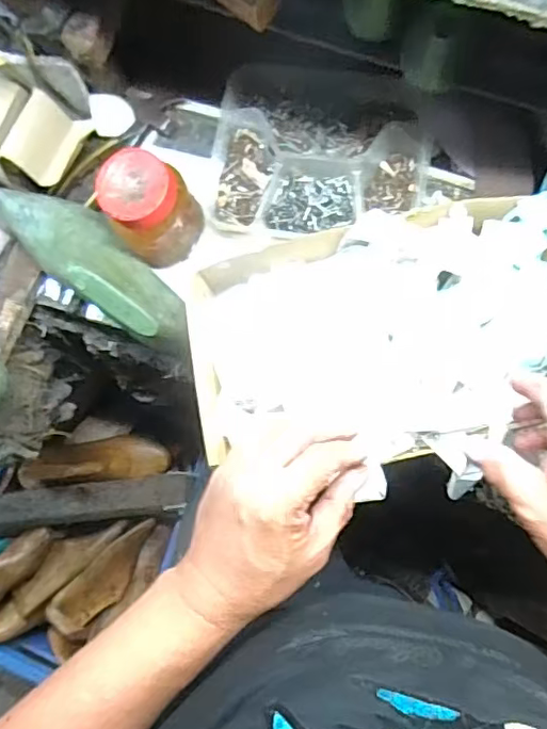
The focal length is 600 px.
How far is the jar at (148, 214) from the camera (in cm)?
58.4
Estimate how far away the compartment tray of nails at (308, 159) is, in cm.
62.8
